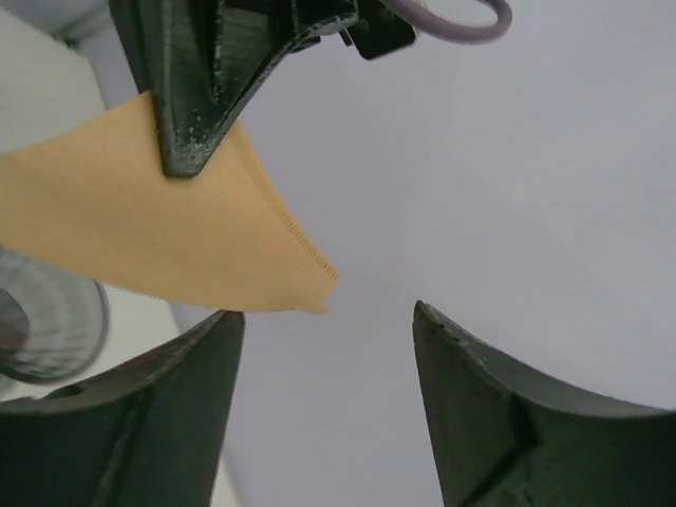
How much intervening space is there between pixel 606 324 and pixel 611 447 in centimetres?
65.6

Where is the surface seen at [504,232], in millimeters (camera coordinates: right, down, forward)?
(254, -37, 630)

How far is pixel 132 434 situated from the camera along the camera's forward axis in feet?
0.221

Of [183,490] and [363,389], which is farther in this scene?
[363,389]

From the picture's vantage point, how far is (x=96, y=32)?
30.70 inches

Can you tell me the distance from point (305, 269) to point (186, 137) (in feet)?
0.254

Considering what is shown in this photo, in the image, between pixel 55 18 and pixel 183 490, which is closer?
pixel 183 490

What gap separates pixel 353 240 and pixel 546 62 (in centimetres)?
39.9

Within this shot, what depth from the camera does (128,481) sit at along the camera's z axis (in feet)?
0.218

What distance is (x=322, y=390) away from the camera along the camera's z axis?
68.7 centimetres

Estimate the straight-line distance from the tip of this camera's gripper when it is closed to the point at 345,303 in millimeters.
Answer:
536

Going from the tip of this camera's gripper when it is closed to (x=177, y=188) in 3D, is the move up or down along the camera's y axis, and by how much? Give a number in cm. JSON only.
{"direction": "up", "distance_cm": 4.7}

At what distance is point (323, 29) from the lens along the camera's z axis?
19.1 centimetres

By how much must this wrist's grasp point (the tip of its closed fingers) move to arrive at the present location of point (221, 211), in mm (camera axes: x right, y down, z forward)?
(-45, -39, 23)

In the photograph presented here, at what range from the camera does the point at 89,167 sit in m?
0.142

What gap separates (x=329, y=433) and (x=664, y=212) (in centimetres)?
60.3

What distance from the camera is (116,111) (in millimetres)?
149

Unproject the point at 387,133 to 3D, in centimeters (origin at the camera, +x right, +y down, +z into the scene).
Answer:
(8.0, -20.1, 67.4)

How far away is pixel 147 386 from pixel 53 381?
22.0 cm

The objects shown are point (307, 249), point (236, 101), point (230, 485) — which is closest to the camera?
point (236, 101)

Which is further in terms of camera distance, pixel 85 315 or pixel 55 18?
pixel 55 18

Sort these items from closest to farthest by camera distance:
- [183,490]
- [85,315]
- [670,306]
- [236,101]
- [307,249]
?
[183,490]
[236,101]
[307,249]
[85,315]
[670,306]

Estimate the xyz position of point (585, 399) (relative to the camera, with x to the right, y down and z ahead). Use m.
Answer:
(0.043, 0.025, 0.071)

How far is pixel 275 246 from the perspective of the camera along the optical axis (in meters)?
0.187

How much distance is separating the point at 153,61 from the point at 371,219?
0.537m

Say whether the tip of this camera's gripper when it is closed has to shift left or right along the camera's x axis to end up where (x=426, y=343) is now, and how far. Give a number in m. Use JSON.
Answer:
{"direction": "right", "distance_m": 0.031}

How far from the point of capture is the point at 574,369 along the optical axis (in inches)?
23.70
